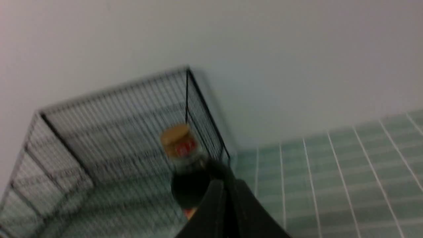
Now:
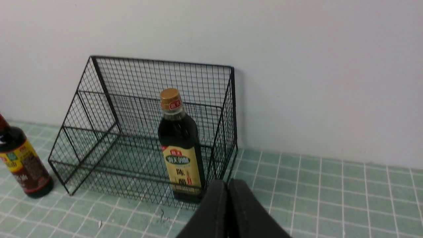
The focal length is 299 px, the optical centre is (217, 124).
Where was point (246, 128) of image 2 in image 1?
[230, 129]
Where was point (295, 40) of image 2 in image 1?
out of view
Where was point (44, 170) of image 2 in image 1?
out of view
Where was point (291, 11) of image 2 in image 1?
out of view
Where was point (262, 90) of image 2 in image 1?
[228, 74]
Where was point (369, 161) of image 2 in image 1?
[383, 114]
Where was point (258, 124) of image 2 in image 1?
[241, 118]
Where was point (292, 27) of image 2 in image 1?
out of view
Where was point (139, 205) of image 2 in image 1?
out of view
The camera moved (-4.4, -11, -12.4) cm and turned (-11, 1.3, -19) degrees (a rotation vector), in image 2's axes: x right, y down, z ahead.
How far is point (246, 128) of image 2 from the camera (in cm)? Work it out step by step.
Match in image 1: (230, 129)
Lens distortion: small
With the camera's turn undone = (230, 129) rotated by (11, -1.3, 19) degrees = (231, 75)
Parallax in y = 75 - 128 = -53 px
Pixels from centre = 75 - 124 = -49 px
Depth = (focal length * move down - pixels from centre * move ahead) / parallax = (299 * (-11) - (-49) * (-12.4)) / (-53) = (-3289 - 607.6) / (-53) = -3896.6 / (-53) = 73.5 cm
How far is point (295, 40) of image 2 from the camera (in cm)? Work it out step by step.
Match in image 1: out of view, so can't triangulate
Estimated depth ~ 56.1 cm
